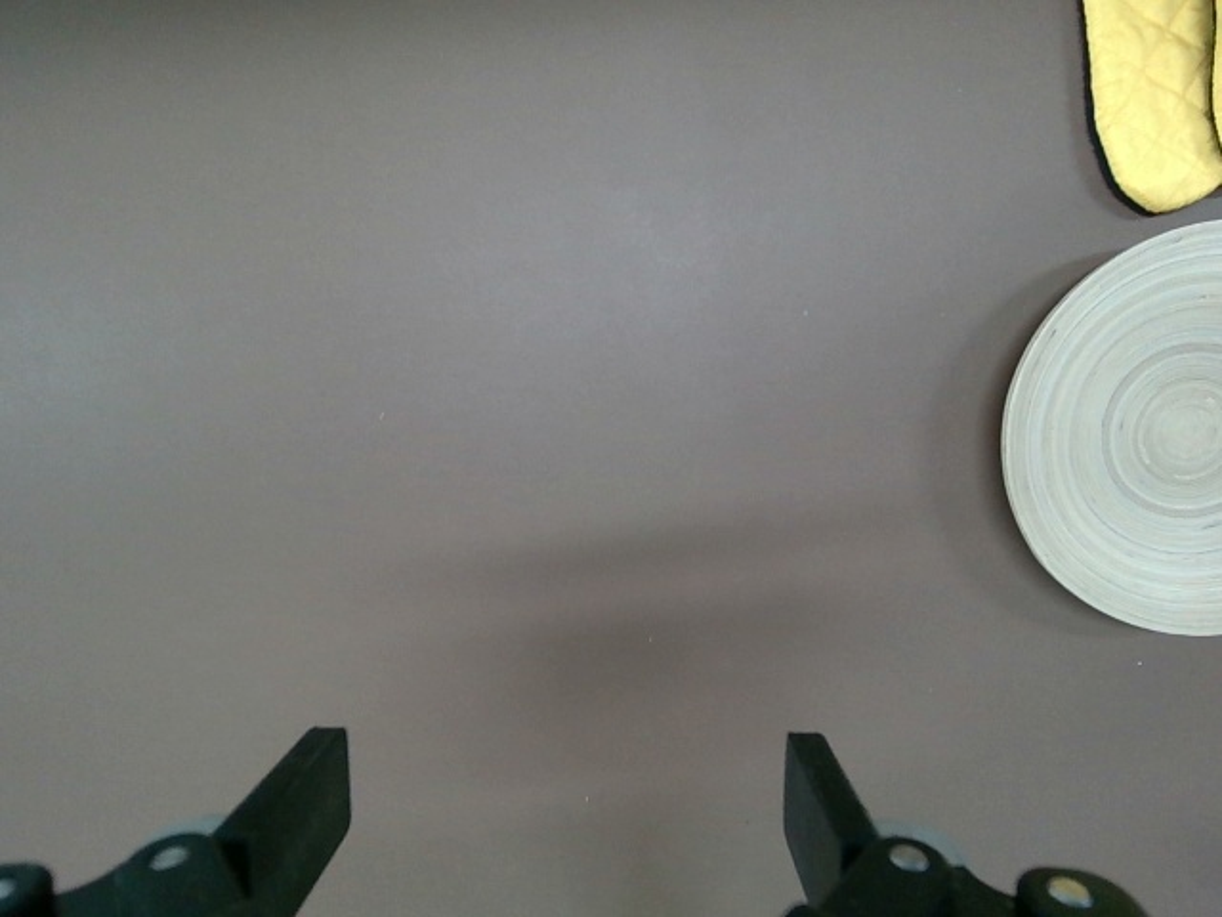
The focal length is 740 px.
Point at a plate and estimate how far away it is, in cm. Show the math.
Pixel: (1114, 402)
Endpoints: (1112, 260), (1112, 614)
Size in the image = 614 − 260 = 354 px
True size ≈ 26.2 cm
Distance = focal length × true size ÷ size in the image = 740 × 26.2 ÷ 354 = 54.8 cm
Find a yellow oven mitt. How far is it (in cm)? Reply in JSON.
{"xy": [1148, 46], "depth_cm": 51.8}
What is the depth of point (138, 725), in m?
0.617
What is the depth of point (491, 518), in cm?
58.2
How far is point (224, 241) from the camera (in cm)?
56.4
